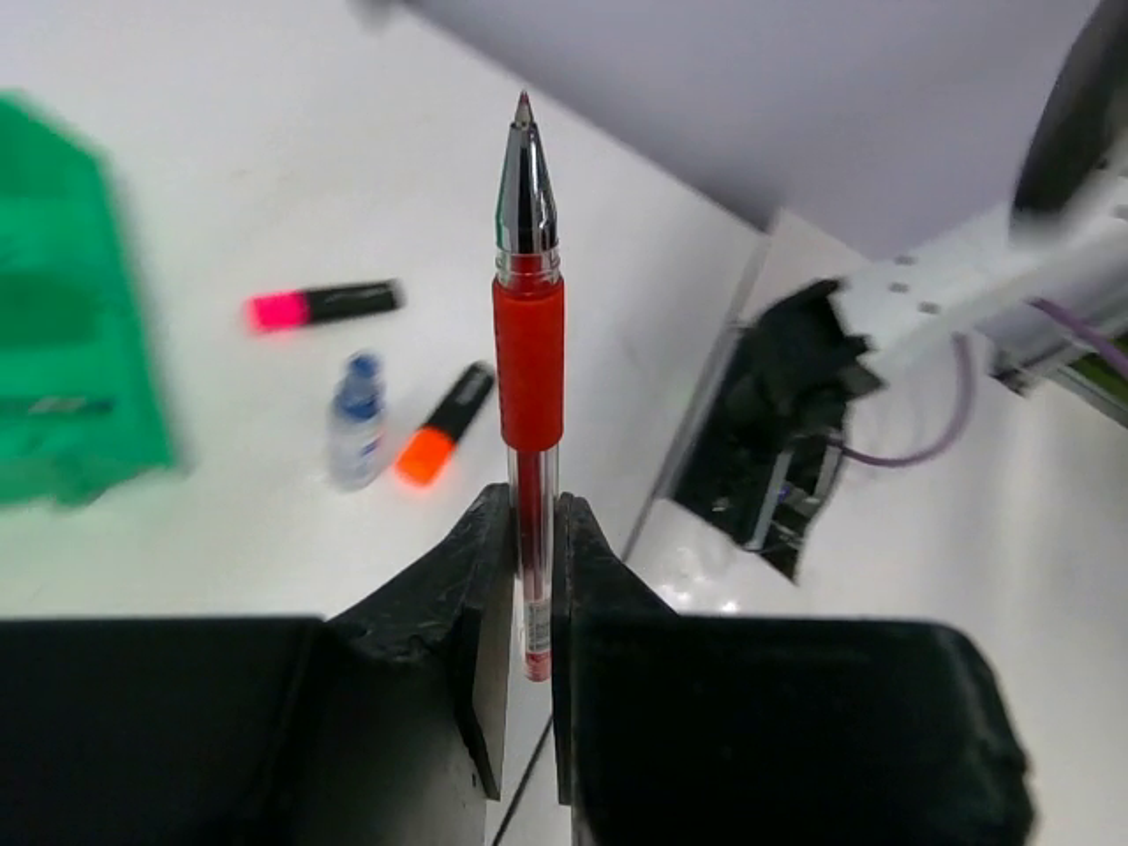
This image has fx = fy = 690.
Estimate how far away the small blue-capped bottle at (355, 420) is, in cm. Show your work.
True span ≈ 2.8 cm
Endpoints: (329, 419), (382, 422)
Apparent span = √((382 − 329)² + (422 − 419)²) = 53 px
Depth = focal length × true span ÷ apparent span = 690 × 2.8 ÷ 53 = 36.5 cm
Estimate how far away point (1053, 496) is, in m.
0.668
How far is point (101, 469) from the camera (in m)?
0.372
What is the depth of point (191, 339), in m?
0.458
